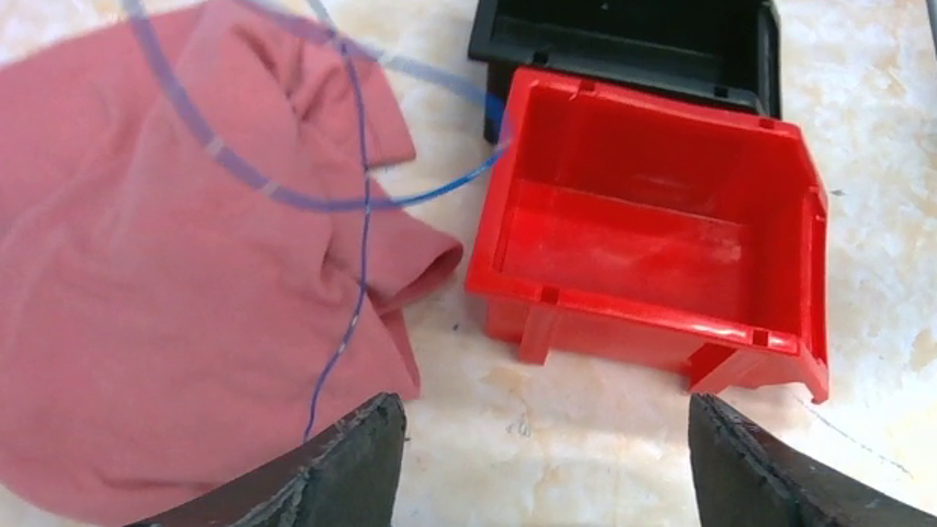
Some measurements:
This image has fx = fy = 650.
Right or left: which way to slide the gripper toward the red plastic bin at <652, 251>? right
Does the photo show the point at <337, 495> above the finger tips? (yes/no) no
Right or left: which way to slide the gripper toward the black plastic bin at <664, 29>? right
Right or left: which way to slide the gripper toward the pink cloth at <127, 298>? left
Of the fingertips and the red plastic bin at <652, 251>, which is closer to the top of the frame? the red plastic bin at <652, 251>
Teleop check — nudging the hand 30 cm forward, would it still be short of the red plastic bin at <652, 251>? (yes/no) no
